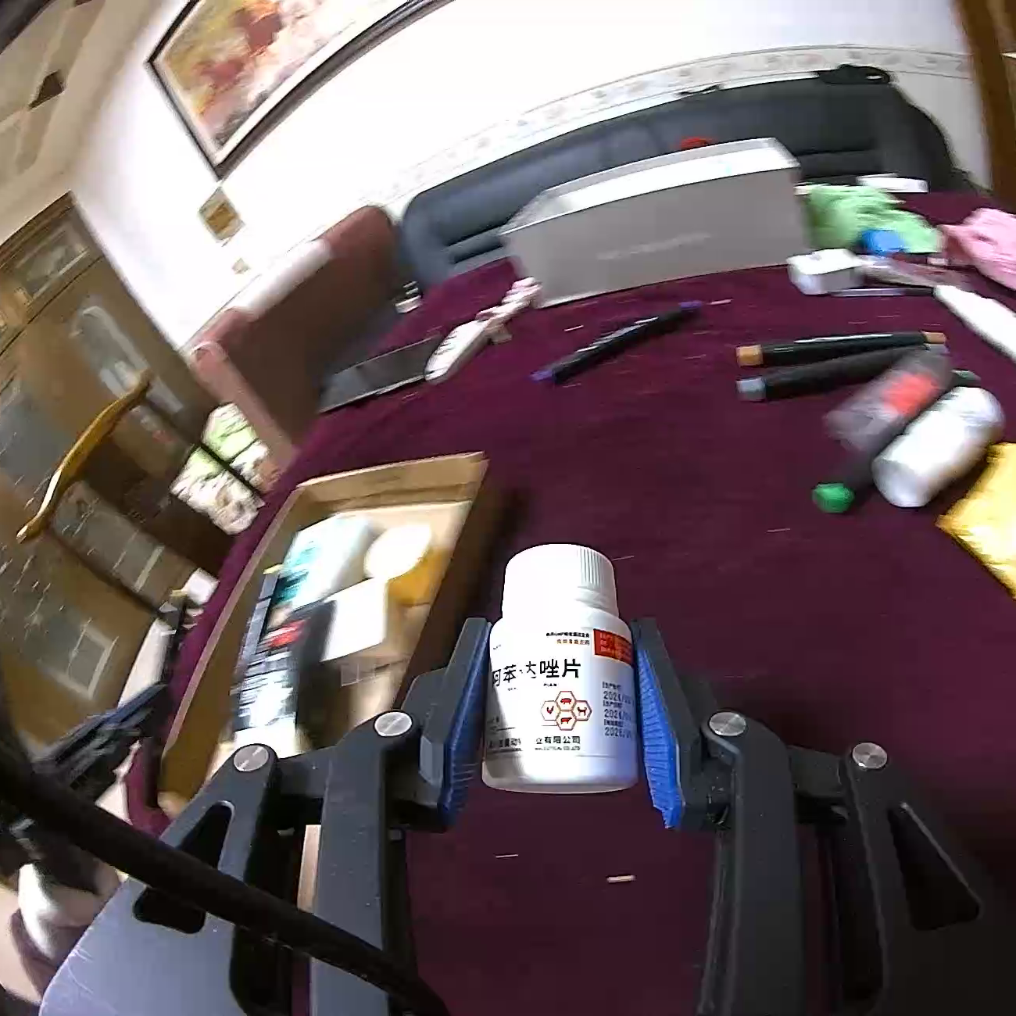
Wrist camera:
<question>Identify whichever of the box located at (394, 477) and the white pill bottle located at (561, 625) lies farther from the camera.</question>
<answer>box</answer>
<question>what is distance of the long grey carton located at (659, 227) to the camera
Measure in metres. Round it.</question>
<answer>0.37</answer>
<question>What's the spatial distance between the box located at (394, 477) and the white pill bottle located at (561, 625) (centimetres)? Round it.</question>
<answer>26</answer>
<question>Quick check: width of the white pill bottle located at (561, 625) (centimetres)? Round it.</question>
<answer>3</answer>
